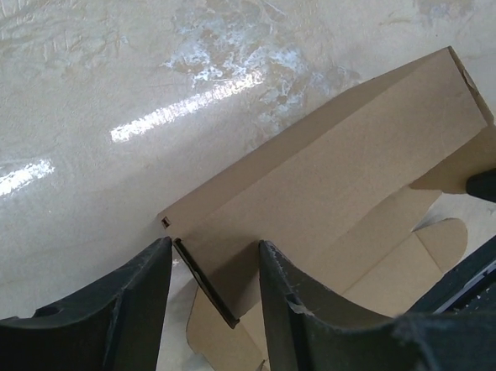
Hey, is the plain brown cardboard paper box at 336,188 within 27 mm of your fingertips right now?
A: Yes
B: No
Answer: B
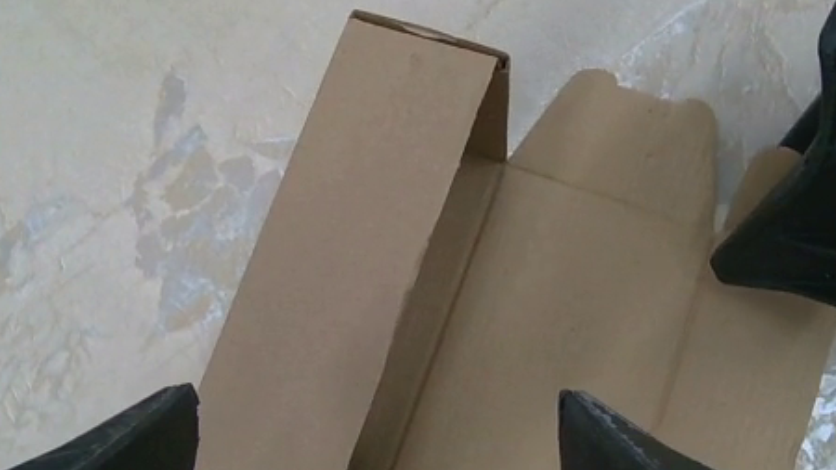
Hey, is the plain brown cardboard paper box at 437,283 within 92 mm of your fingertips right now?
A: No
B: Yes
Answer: A
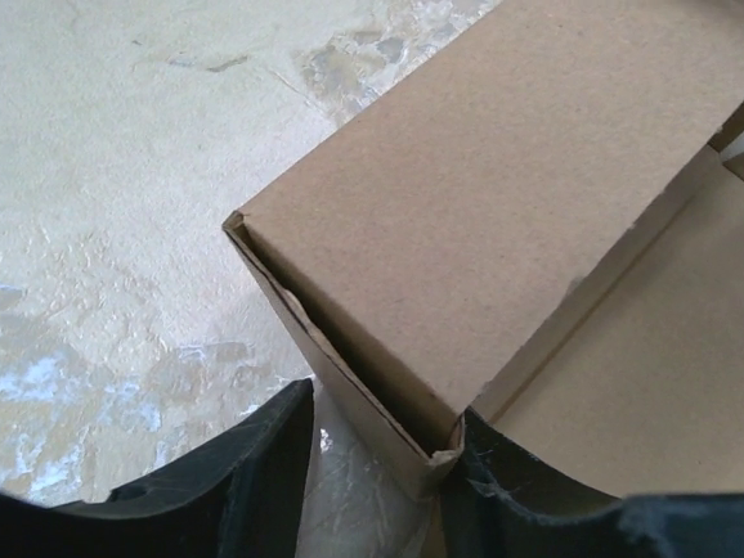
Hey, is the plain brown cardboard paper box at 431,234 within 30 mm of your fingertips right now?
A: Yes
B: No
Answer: B
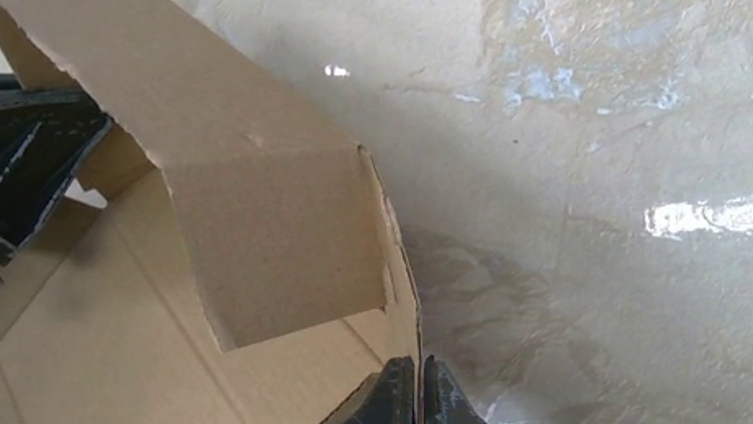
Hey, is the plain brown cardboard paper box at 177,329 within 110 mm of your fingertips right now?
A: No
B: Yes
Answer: A
